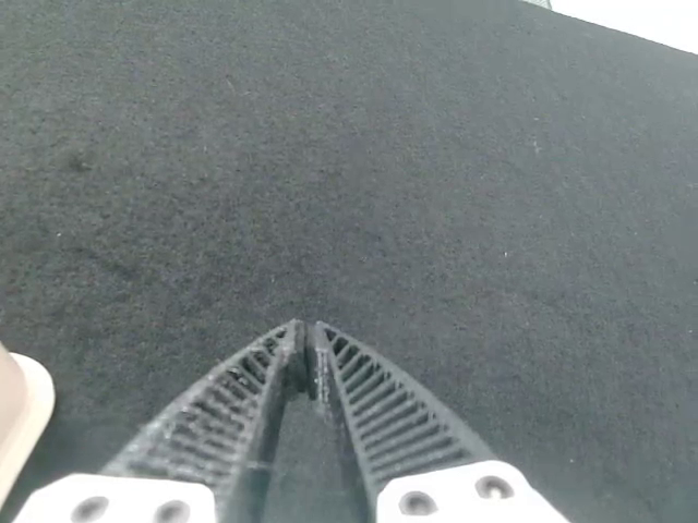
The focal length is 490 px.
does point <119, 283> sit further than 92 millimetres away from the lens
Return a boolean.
True
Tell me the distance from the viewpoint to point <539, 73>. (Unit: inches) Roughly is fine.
13 inches.
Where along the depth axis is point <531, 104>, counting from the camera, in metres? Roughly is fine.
0.30 metres.
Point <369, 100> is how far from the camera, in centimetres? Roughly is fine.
28 centimetres.
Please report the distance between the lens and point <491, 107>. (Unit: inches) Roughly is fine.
12 inches.
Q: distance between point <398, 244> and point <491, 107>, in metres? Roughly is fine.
0.12 metres.
